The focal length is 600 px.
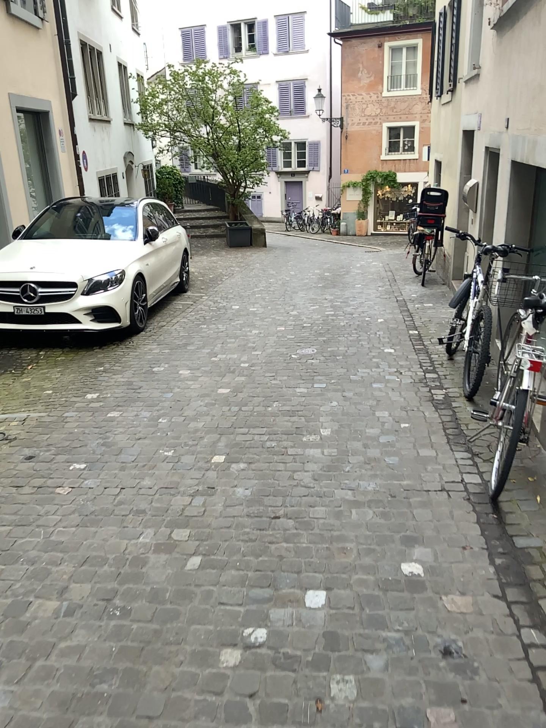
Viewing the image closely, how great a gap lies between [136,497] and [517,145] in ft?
11.5

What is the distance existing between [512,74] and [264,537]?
3.72 meters

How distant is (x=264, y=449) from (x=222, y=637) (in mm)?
1554

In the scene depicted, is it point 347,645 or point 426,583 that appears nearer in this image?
point 347,645

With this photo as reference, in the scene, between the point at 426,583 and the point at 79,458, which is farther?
the point at 79,458

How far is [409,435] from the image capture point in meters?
3.67

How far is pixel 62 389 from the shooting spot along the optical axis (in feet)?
15.8

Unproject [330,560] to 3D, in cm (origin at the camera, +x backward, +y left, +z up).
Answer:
(-248, -24, -84)

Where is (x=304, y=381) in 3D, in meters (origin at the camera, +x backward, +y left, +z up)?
(-4.68, -0.25, -0.19)

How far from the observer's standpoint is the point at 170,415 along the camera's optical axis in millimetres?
4152

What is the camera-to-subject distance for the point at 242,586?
234cm

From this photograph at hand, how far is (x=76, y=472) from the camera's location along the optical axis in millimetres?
3365

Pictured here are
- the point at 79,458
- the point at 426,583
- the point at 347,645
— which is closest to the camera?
the point at 347,645

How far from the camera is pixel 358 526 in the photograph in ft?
8.95

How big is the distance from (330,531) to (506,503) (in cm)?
86

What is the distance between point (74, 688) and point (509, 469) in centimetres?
208

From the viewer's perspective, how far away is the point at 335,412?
4066 millimetres

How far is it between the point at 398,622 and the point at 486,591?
1.29ft

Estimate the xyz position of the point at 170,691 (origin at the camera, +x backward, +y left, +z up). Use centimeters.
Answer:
(-186, 31, -103)

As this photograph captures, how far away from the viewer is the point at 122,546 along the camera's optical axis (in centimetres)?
264

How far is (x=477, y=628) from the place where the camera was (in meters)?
2.08

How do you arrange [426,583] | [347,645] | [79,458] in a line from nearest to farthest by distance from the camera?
1. [347,645]
2. [426,583]
3. [79,458]
